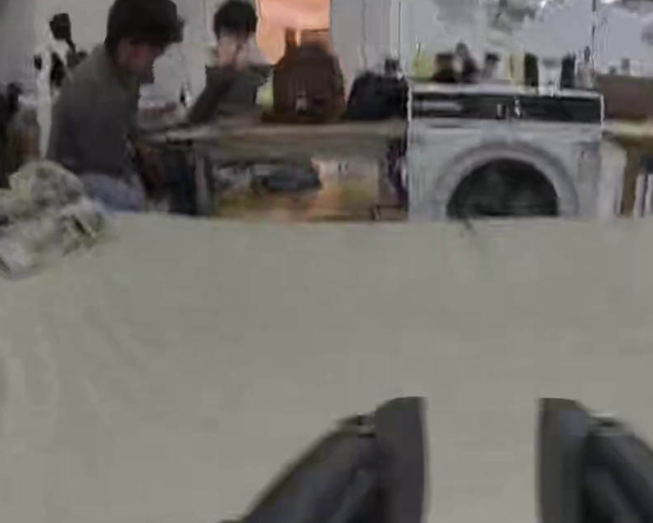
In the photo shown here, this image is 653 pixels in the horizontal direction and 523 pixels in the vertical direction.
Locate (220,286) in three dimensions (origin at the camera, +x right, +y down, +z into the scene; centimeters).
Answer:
(-16.3, 3.9, 71.5)

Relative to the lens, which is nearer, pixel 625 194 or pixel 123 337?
pixel 123 337

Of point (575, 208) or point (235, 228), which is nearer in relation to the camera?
point (235, 228)

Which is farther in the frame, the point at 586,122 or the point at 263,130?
the point at 263,130

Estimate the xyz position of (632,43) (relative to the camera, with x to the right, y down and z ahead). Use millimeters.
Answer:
(4950, -3666, 5997)

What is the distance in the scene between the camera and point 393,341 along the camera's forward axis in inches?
20.78

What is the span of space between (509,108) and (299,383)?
1.014m

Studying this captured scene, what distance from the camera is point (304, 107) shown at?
1.363m

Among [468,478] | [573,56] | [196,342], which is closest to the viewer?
[468,478]

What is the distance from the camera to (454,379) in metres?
0.446

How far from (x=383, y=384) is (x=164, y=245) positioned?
606mm

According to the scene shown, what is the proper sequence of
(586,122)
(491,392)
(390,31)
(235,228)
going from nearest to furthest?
(491,392) → (235,228) → (586,122) → (390,31)

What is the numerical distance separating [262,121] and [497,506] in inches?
55.03

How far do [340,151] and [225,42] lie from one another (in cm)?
94.3

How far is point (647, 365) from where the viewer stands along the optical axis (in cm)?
40.1

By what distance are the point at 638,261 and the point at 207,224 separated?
2.811ft

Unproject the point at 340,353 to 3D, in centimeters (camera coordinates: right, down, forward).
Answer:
(1.3, 10.1, 51.8)

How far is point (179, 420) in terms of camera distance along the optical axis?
0.430m

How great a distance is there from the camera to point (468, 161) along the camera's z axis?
48.70 inches

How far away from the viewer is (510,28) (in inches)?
256.20

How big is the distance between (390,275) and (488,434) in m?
0.357

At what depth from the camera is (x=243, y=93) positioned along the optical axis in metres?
1.653

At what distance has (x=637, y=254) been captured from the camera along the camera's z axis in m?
0.657
